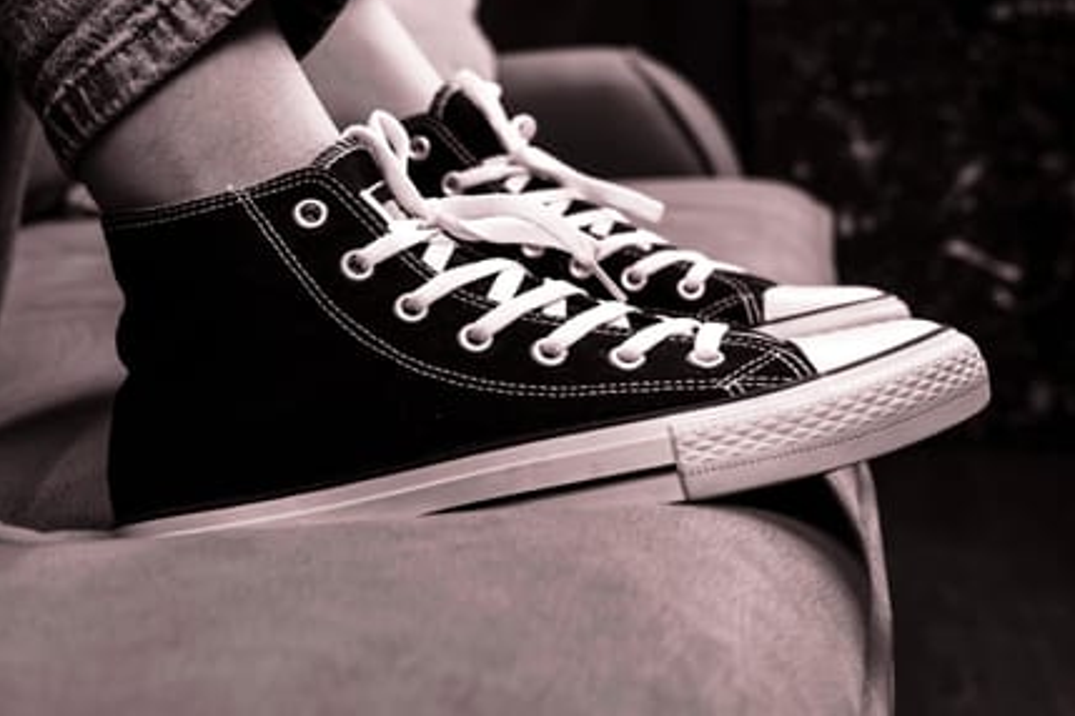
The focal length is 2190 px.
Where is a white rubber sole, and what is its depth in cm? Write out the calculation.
Pixel: (672, 441)
Opposite edges: (116, 531), (988, 389)
Span in the image = sqrt((988 - 116)^2 + (531 - 389)^2) = 883 px
Actual span ≈ 26.3 cm
Depth = focal length * actual span / span in the image = 2190 * 26.3 / 883 = 65.2 cm
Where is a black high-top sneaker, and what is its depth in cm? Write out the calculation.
Pixel: (452, 364)
Opposite edges: (121, 341), (986, 401)
Span in the image = sqrt((986 - 121)^2 + (401 - 341)^2) = 867 px
Actual span ≈ 26.5 cm
Depth = focal length * actual span / span in the image = 2190 * 26.5 / 867 = 66.9 cm
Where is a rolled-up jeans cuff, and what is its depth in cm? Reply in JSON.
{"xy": [199, 16], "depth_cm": 65.4}
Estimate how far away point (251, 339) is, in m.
0.674
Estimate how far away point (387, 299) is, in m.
0.673
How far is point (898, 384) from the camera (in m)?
0.662
